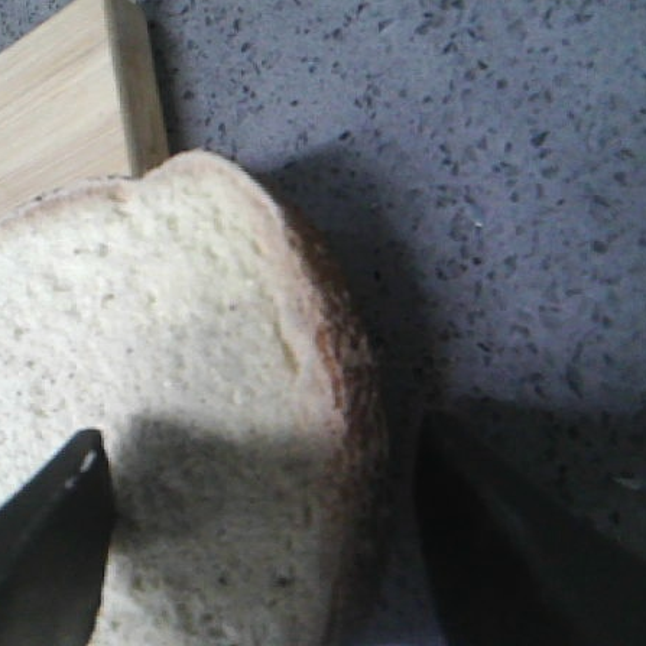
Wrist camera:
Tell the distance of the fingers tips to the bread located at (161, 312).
36 millimeters
